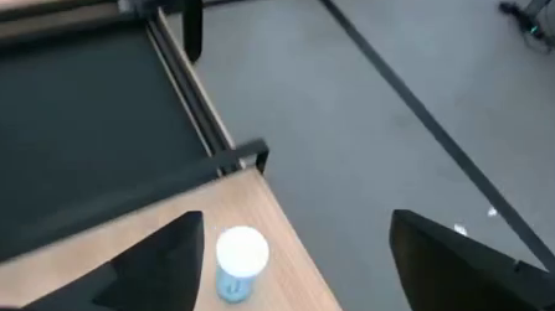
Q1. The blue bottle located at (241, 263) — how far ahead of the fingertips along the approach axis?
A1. 2.8 in

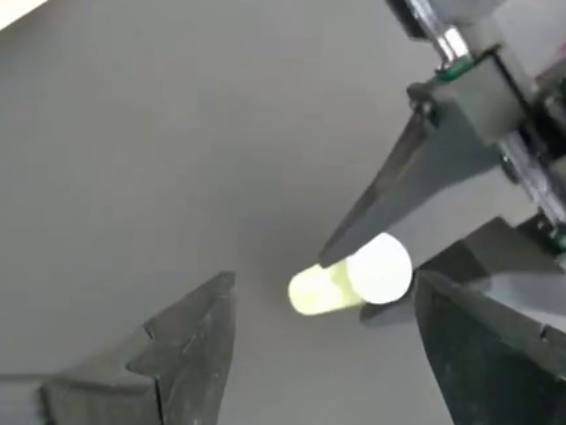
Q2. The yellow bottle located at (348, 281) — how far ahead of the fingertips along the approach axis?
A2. 2.1 in

